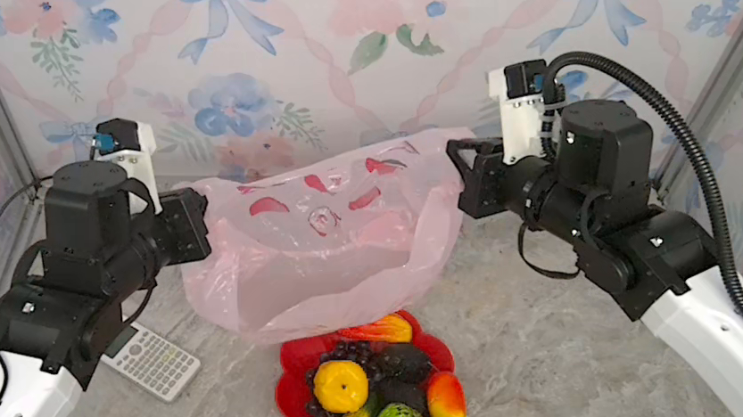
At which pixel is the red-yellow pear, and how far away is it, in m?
(446, 396), 0.880 m
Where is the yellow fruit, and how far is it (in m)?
(341, 386), 0.866 m
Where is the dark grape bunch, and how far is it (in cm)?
(363, 352), 97.3 cm
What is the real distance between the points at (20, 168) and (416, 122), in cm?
73.1
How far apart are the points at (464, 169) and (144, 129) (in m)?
0.331
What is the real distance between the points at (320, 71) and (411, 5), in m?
0.186
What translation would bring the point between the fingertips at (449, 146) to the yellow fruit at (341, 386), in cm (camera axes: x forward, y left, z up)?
13.5, 11.2, -29.1
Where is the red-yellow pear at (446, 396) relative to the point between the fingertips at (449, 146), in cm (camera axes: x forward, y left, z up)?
14.9, -2.8, -30.8
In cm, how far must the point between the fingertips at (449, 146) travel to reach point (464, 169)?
4.0
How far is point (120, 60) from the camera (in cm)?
109.1
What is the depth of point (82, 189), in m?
0.510
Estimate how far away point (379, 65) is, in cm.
109.9
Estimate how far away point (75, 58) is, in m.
1.089
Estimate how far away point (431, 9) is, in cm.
102.8
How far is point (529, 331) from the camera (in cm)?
104.3
